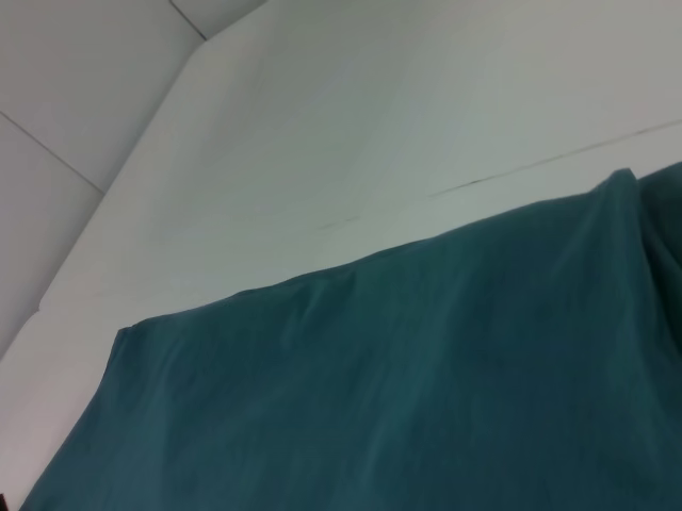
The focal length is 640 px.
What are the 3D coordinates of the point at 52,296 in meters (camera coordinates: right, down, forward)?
(-0.406, 0.053, 0.900)

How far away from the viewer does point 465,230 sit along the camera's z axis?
427mm

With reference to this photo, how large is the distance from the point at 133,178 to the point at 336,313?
25.08 inches

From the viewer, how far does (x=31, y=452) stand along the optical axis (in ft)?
2.13

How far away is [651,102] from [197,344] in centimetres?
39.1

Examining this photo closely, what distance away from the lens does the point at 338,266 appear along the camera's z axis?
1.630 ft

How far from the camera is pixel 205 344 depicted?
21.66 inches

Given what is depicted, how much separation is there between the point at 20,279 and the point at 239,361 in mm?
590

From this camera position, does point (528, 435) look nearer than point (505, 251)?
Yes

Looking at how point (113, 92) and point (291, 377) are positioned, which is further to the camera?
point (113, 92)

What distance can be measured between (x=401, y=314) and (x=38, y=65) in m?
0.84

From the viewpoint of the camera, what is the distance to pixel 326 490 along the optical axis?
1.199ft

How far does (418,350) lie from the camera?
0.39 meters

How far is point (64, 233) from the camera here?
1001 mm

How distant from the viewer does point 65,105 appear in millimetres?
1026

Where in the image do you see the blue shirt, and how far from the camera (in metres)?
[405,373], 0.381 metres

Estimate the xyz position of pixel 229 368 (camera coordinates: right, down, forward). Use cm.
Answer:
(-9.1, 8.6, 50.3)
